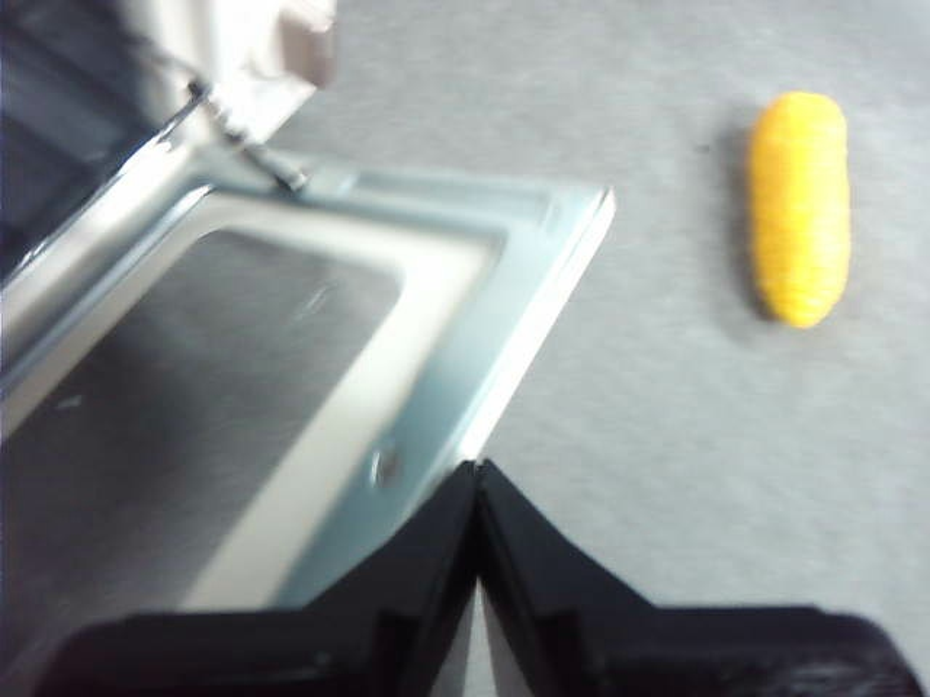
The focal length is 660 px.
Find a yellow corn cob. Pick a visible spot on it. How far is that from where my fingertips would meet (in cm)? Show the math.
Where the fingertips would meet: pixel (481, 507), depth ≈ 12.3 cm
Yellow corn cob: pixel (797, 205), depth ≈ 33.1 cm
Forward = object depth − fingertip depth = 33.1 − 12.3 = 20.8 cm
Right of the fingertips ≈ 15.9 cm
Down from the fingertips ≈ -10.2 cm
Straight-line distance = √(forward² + right² + down²) = √(20.8² + 15.9² + (-10.2)²) = 28.1 cm
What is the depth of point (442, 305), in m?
0.18
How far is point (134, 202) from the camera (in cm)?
24.1
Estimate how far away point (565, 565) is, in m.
0.09
